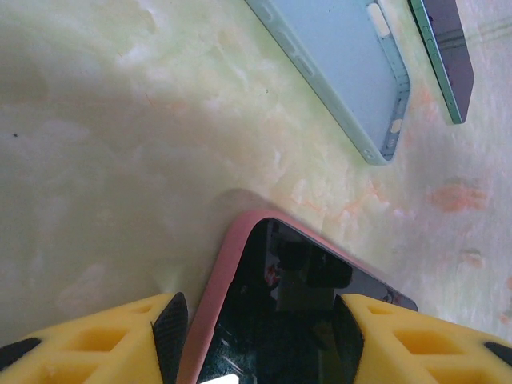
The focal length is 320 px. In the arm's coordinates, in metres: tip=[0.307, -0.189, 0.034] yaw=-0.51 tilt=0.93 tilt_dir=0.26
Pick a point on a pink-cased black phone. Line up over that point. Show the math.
Pink-cased black phone: pixel (276, 327)
Where the gripper would land: (238, 284)
Gap right in the image: about 0.019 m
Gap up in the image: about -0.018 m
Image right, in the arm's axes = (cos(yaw), sin(yaw)) = (cos(-0.51), sin(-0.51)) = (0.873, -0.488)
Image up, in the arm's axes = (-sin(yaw), cos(yaw)) = (0.488, 0.873)
Move = gap right * image right + gap up * image up = 0.019 * (0.873, -0.488) + (-0.018) * (0.488, 0.873) = (0.008, -0.025) m
Target = tip + move = (0.307, -0.189) + (0.008, -0.025) = (0.315, -0.214) m
Length of the move = sqrt(0.008^2 + (-0.025)^2) = 0.026 m
Already lined up (within 0.02 m)? 0.026 >= 0.02, so no
